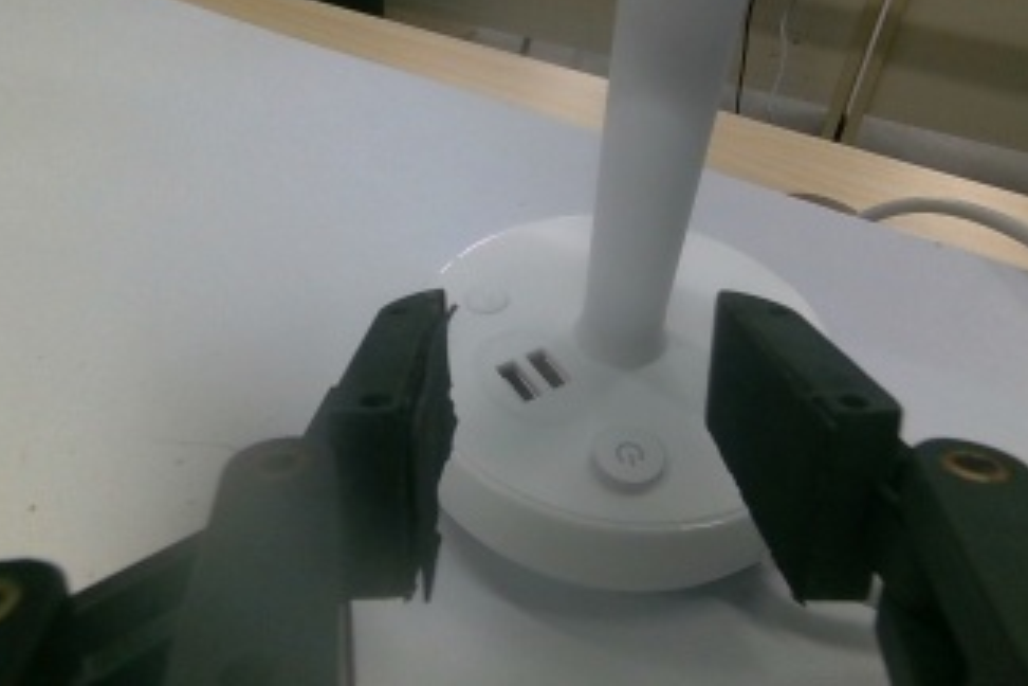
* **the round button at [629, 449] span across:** 15 millimeters
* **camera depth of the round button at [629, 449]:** 150 millimeters
